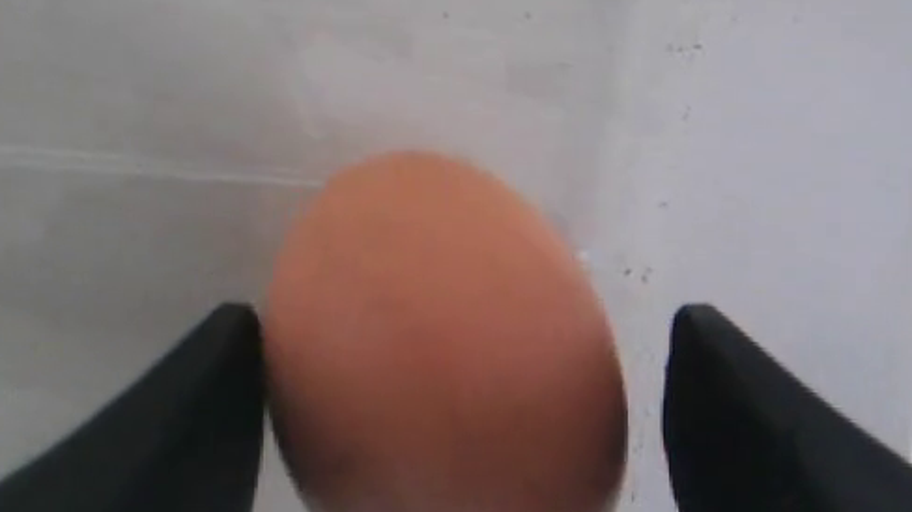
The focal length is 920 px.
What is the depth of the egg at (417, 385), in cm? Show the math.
Physical size ≈ 4.0 cm
Edges: (270, 402), (619, 363)
Apparent size = √((619 - 270)² + (402 - 363)²) = 351 px
Depth = focal length × physical size / apparent size = 920 × 4.0 / 351 = 10.5 cm
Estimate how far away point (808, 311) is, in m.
0.16
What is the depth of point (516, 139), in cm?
14.3
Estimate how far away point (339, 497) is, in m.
0.10
